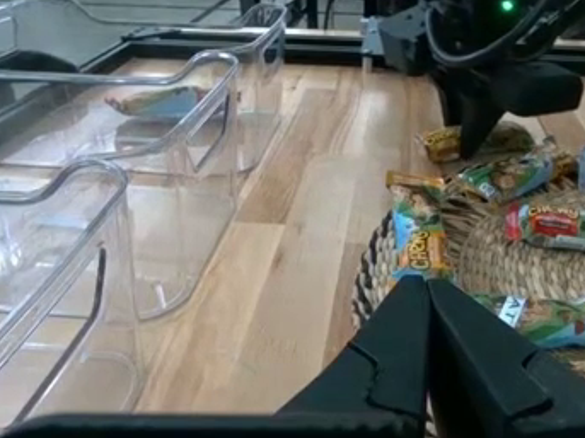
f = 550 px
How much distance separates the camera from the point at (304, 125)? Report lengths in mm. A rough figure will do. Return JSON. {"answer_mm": 550}
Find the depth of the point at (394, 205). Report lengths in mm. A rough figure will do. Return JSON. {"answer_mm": 373}
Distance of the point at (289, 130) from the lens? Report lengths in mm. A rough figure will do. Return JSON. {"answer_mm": 538}
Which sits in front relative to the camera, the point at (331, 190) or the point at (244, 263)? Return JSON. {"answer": "point at (244, 263)"}
